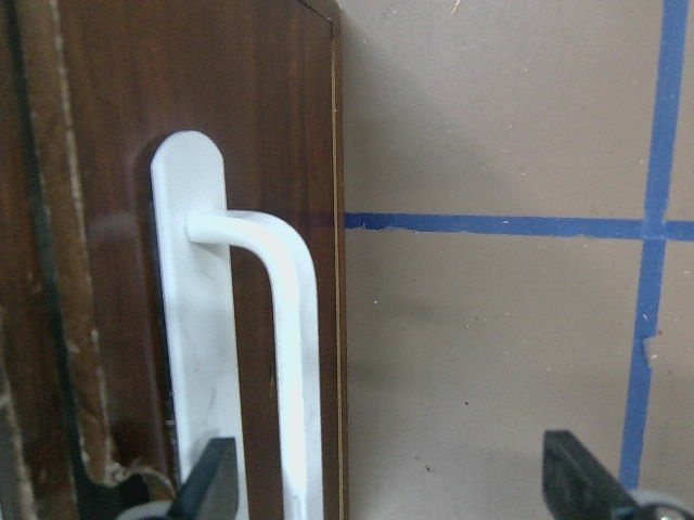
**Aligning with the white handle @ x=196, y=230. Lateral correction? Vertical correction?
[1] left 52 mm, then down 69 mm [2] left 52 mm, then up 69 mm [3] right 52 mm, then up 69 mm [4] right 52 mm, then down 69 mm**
2

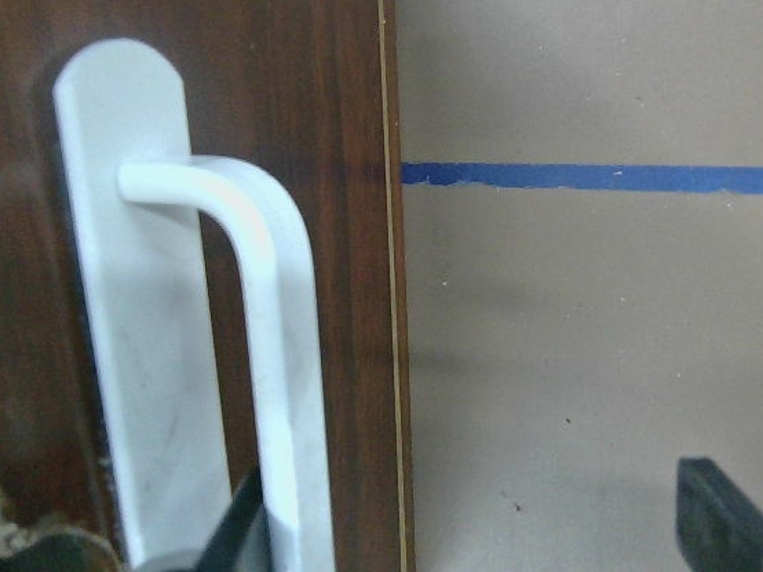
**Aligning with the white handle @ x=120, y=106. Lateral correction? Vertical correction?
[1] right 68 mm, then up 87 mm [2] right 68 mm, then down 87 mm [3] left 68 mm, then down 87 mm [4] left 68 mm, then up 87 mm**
4

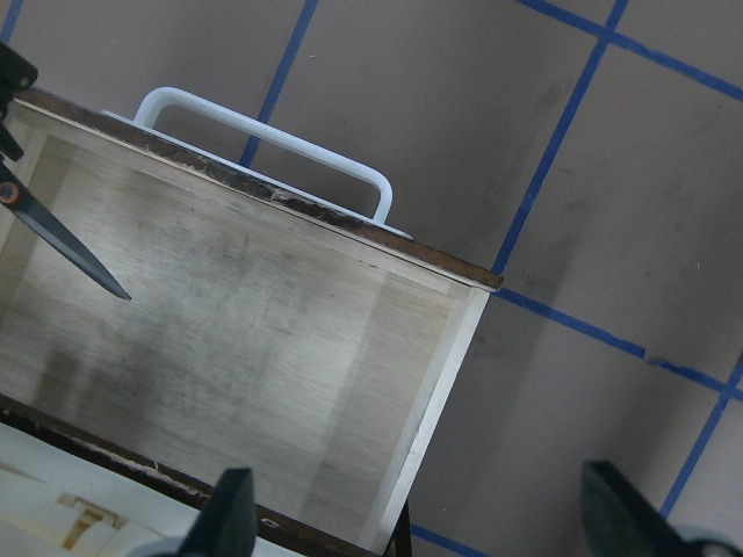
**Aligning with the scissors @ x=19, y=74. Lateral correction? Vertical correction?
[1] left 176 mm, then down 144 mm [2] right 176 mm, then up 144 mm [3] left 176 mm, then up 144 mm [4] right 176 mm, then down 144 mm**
3

